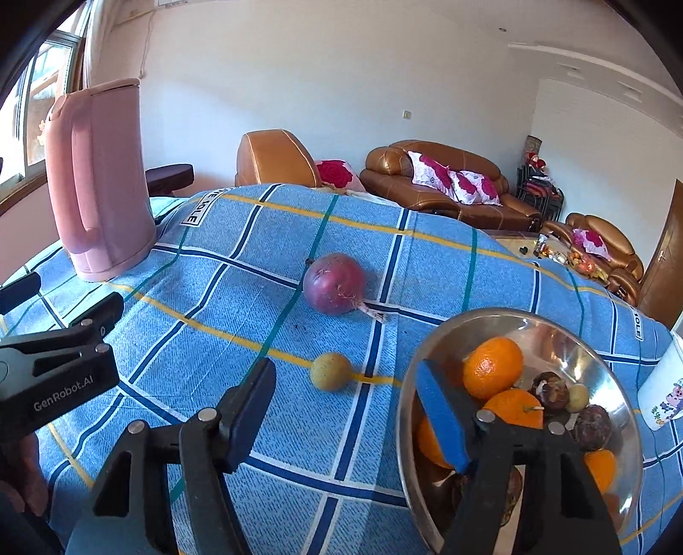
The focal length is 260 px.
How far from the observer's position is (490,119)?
2.49 meters

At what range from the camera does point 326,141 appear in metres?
2.10

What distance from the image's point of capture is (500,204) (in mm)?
2482

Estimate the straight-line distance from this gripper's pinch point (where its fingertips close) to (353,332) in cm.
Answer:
8.4

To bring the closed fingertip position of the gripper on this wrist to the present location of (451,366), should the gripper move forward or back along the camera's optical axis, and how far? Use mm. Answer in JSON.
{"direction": "forward", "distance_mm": 47}

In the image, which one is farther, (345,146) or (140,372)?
(345,146)

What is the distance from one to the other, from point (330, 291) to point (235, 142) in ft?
7.34

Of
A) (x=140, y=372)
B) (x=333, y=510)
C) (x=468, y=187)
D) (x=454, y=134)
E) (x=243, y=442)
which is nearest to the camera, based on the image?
(x=243, y=442)

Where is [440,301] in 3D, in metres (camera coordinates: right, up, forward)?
(0.090, -0.007, 0.235)

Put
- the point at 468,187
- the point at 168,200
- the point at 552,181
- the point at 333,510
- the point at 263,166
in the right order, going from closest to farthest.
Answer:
the point at 333,510, the point at 168,200, the point at 263,166, the point at 468,187, the point at 552,181

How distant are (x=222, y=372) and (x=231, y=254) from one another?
13.5cm

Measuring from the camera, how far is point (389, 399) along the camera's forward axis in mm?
159

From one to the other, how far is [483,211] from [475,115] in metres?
1.53

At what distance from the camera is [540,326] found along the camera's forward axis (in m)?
0.19

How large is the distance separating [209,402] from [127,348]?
0.09m

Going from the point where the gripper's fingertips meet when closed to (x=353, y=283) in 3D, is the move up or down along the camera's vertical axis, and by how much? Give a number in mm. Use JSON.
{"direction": "up", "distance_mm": 45}

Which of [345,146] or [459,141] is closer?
[345,146]

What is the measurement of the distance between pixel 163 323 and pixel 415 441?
0.21 meters

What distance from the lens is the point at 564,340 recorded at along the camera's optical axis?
0.593 feet

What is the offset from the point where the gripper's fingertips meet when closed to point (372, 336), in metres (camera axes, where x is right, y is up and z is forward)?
(0.022, 0.002, 0.081)

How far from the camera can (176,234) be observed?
0.26m

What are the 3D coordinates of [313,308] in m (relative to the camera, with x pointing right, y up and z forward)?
(-0.025, -0.011, 0.213)

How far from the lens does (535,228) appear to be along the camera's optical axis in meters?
2.60

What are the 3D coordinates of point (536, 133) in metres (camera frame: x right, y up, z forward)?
(3.098, 2.585, 2.759)

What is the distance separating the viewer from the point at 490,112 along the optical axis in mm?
2425

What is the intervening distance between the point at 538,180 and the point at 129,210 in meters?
4.09

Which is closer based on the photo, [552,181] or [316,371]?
[316,371]
